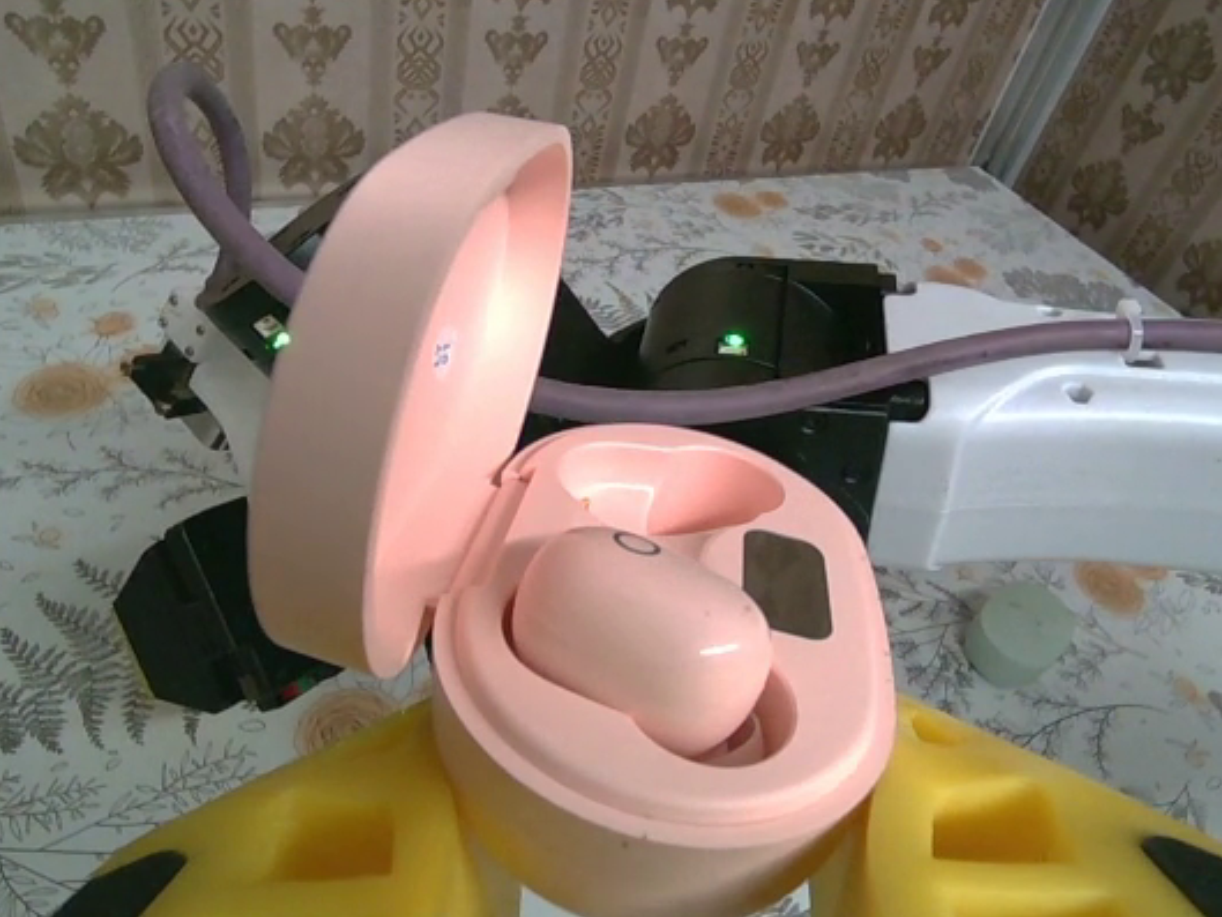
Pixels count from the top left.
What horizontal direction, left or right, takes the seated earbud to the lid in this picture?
Left

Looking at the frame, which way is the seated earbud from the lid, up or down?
Down

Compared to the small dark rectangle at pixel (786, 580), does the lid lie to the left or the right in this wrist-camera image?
Left

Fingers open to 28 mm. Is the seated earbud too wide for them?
Nope

